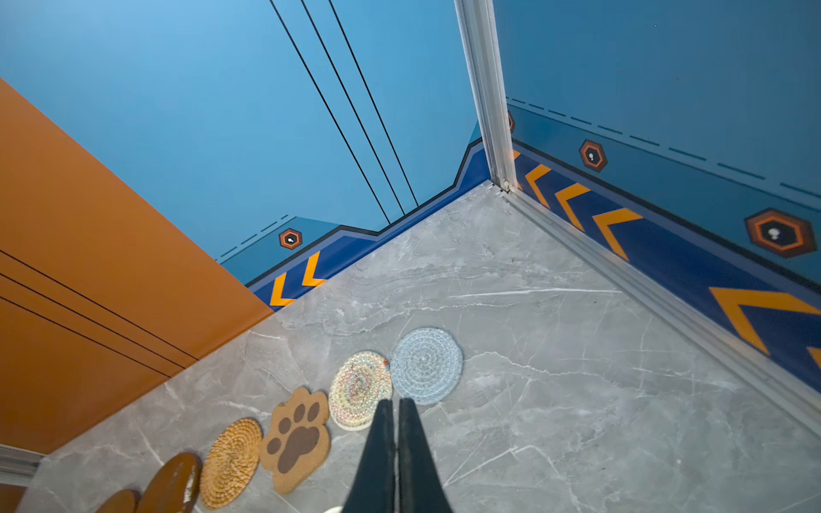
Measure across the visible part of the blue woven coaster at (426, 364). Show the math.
Real size ≈ 10.6 cm
Opposite edges: (394, 351), (459, 379)
Size in the image = sqrt((459 - 394)^2 + (379 - 351)^2) = 71 px
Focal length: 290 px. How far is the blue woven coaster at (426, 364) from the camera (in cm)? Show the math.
Depth = focal length * real size / size in the image = 290 * 10.6 / 71 = 43.3 cm
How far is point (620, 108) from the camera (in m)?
0.332
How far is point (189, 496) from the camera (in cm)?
41.7
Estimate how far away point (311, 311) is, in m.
0.581
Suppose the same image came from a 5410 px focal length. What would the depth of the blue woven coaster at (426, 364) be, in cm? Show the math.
Depth = focal length * real size / size in the image = 5410 * 10.6 / 71 = 807.7 cm
